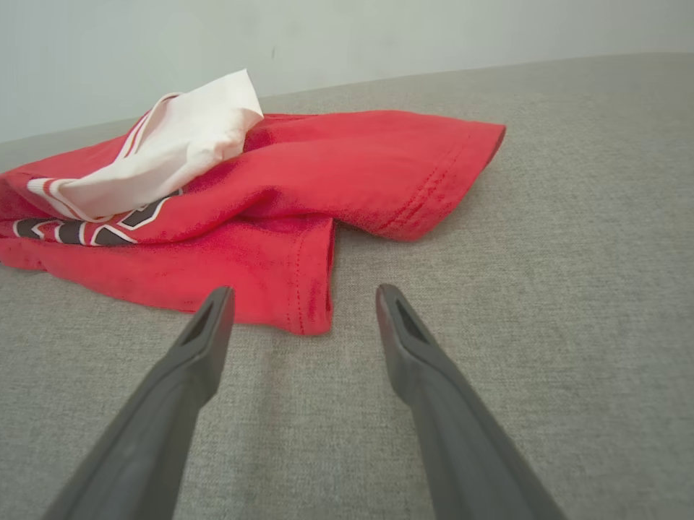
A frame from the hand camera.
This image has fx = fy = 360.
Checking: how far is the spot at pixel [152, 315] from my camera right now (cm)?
15.8
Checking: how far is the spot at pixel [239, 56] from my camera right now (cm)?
55.6
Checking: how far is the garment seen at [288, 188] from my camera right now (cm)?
16.0
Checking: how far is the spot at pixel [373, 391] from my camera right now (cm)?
12.8
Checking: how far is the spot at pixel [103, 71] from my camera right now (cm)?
56.8
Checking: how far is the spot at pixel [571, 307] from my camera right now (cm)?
14.6
